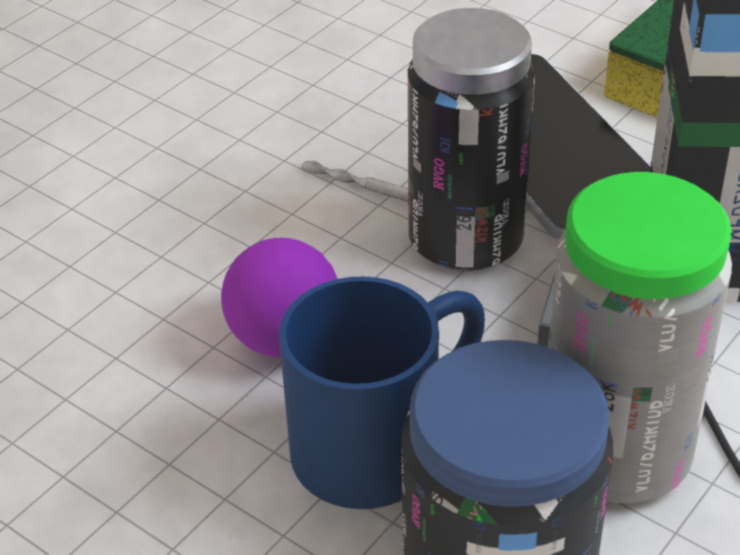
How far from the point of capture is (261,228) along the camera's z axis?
30.82 inches

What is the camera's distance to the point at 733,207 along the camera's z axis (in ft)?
2.26

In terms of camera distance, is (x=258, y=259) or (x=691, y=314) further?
(x=258, y=259)

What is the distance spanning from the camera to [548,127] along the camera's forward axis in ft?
2.73

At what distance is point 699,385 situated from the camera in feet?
1.95

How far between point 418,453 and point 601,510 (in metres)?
0.08

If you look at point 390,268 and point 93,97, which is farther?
point 93,97

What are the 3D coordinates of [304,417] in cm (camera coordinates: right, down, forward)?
(-2.8, 6.0, 61.1)

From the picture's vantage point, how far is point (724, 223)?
1.843ft

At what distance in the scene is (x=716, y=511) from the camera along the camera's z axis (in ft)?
2.08

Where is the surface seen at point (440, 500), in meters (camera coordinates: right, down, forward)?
(0.027, 0.085, 0.545)

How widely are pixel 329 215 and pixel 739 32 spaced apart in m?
0.26

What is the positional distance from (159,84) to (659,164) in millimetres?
328

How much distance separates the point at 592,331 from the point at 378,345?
0.407 ft

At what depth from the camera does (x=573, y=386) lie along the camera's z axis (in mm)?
562

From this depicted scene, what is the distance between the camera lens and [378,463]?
618 mm

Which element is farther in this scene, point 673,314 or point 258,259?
point 258,259
